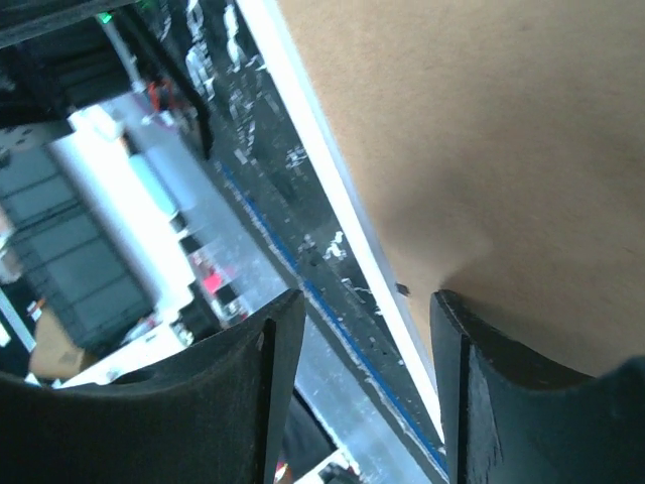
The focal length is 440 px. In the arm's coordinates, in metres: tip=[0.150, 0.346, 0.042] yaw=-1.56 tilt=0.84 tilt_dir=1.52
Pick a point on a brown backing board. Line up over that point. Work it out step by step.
Brown backing board: at (575, 136)
Going straight down, the gripper lands at: (408, 266)
Error right in the image ≈ 0.042 m
Error up in the image ≈ 0.077 m
Image right, in the arm's axes = (cos(yaw), sin(yaw)) = (cos(-1.56), sin(-1.56)) = (0.011, -1.000)
Image up, in the arm's axes = (-sin(yaw), cos(yaw)) = (1.000, 0.011)
Move = error right × image right + error up × image up = 0.042 × (0.011, -1.000) + 0.077 × (1.000, 0.011) = (0.077, -0.041) m
New position = tip + move = (0.150, 0.346) + (0.077, -0.041) = (0.227, 0.305) m
Length of the move = √(0.077² + (-0.041)²) = 0.087 m
Lined up before the move (within 0.02 m)? 0.087 ≥ 0.02, so no
